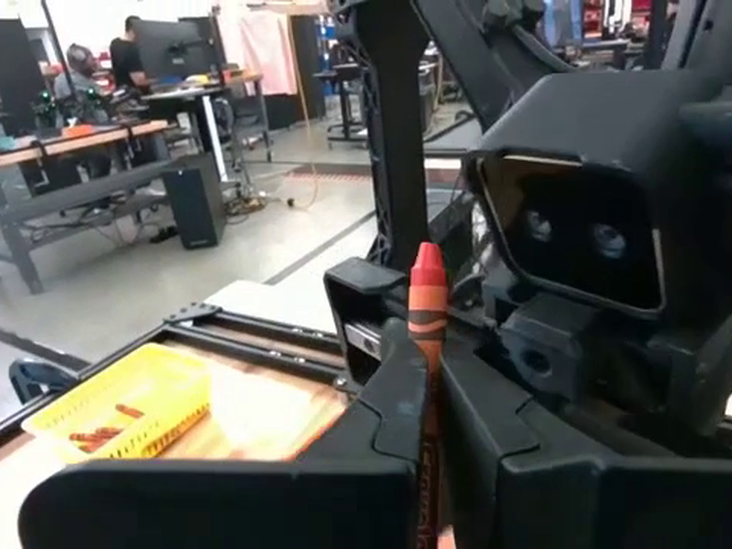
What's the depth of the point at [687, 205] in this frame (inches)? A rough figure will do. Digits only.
4

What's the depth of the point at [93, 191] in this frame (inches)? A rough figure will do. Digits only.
126

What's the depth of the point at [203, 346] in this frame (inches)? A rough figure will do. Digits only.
27

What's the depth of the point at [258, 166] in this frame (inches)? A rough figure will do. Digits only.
212

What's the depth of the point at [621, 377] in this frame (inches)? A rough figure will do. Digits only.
5

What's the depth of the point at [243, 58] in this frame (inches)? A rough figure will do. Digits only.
209

